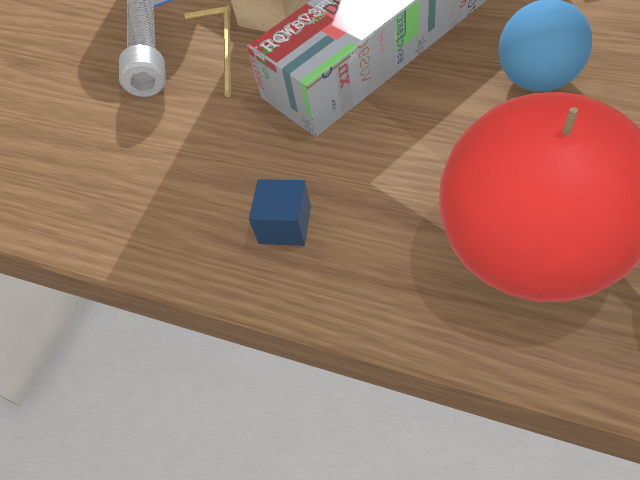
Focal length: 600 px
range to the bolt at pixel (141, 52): 32.4 cm
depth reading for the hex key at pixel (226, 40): 35.3 cm
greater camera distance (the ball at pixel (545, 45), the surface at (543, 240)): The ball at pixel (545, 45)
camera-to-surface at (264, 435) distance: 85.2 cm
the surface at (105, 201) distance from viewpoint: 30.3 cm
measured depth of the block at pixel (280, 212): 25.8 cm
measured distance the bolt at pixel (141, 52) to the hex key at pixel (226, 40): 5.3 cm
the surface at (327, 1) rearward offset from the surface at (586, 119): 10.7 cm
